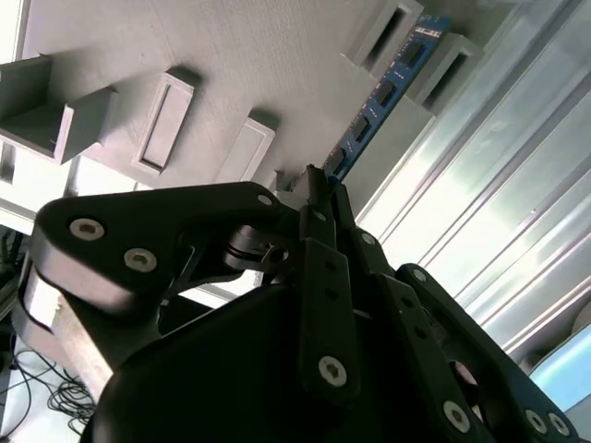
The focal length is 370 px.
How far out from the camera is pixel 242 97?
7.84 inches

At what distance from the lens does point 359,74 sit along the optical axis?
7.56 inches

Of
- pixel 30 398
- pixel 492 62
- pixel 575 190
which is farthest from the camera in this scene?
pixel 30 398

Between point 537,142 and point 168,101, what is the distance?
0.21 m

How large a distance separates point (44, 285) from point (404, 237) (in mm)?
220

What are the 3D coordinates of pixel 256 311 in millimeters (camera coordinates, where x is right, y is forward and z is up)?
(-8, 81, -20)

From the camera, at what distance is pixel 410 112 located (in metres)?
0.20

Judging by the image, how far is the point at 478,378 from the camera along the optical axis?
0.10 m

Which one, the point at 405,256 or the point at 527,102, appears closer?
the point at 527,102

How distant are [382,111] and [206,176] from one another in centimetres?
11.7

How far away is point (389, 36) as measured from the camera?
164 millimetres

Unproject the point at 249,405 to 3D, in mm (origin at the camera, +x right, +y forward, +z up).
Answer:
(-8, 61, -32)

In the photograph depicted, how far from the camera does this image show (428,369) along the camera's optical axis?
0.08m

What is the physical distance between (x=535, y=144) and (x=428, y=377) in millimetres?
200

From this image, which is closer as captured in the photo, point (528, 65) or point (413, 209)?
point (528, 65)

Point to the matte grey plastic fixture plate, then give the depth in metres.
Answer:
[231,55], 0.189 metres

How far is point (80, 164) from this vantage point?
0.23 m

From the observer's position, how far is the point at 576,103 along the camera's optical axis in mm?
204
